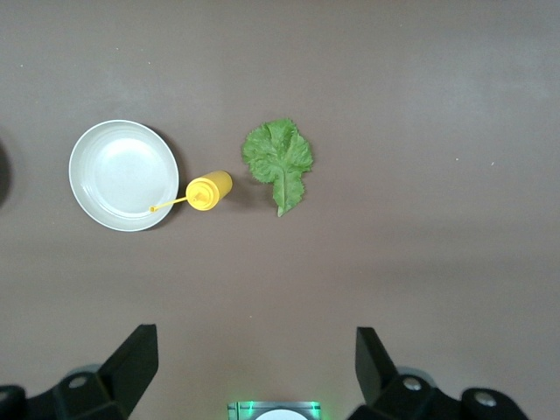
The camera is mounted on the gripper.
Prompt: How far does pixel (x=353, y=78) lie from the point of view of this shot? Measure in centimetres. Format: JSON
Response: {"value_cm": 58.3}

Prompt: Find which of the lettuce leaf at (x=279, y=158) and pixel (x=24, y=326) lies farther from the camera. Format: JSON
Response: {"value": "pixel (x=24, y=326)"}

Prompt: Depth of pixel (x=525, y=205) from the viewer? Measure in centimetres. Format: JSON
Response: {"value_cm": 62.0}

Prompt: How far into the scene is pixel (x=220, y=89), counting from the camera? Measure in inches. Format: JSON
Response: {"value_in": 23.3}

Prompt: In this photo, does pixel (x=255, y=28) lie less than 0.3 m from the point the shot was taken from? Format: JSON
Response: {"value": false}

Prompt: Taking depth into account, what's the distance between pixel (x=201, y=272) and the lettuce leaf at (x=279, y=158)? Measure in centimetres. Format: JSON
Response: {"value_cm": 26.8}

